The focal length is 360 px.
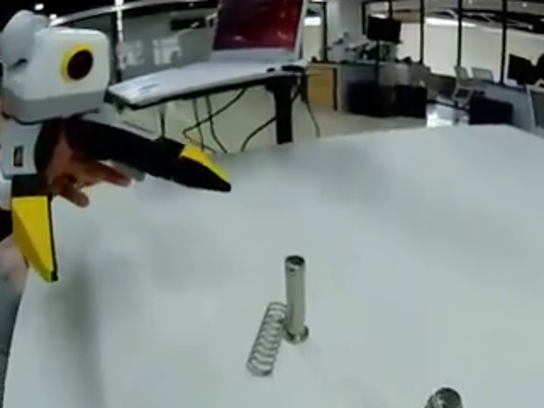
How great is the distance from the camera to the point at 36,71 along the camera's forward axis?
0.168 m

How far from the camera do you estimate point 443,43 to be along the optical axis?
517.1 centimetres

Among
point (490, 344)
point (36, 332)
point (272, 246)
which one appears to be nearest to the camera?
point (490, 344)

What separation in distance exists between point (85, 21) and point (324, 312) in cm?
633.5

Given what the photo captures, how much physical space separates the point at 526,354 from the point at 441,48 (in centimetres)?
635.5

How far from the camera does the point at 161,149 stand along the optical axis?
0.254 metres

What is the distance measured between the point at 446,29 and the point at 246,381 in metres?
6.486

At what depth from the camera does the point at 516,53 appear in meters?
4.336

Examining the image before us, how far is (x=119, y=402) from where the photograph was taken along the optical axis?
0.172 metres

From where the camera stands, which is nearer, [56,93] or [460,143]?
[56,93]

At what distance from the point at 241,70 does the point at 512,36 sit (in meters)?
5.983

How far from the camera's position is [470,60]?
4924mm

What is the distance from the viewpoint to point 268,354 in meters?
0.199

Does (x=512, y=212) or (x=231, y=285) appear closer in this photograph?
(x=231, y=285)

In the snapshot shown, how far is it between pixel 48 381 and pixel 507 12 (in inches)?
257.15

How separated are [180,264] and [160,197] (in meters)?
0.182

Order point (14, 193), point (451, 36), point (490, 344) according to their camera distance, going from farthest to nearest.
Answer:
point (451, 36)
point (490, 344)
point (14, 193)

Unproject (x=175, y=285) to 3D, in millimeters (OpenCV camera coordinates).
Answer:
(-79, 64, 279)

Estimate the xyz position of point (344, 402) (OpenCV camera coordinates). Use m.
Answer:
(0.040, 0.106, 0.170)

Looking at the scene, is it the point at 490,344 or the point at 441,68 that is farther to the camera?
the point at 441,68

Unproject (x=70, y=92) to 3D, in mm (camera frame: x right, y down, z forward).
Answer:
(-120, -73, 187)

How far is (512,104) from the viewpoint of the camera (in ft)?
12.347

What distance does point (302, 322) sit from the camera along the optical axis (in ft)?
0.697
